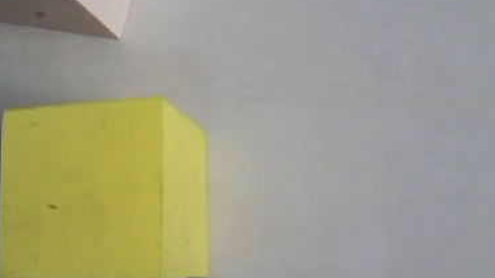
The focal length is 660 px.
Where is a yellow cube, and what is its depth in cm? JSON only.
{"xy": [104, 185], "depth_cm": 21.8}
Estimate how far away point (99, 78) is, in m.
0.295
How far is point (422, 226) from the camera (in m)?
0.244
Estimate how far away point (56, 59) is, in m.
0.304
